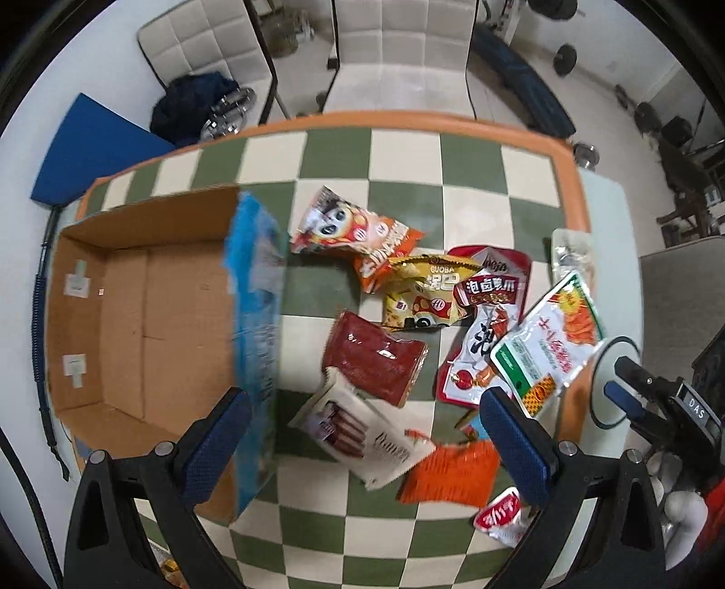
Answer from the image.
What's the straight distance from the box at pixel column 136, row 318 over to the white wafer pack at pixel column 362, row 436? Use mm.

I'd say 349 mm.

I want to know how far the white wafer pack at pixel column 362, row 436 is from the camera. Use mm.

Approximately 262 mm.

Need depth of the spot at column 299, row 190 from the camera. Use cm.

31.2 cm.

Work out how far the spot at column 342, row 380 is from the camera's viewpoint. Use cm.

Around 27.2 cm.

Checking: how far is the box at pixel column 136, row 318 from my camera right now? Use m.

I'd say 0.300 m.

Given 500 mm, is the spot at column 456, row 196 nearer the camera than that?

yes

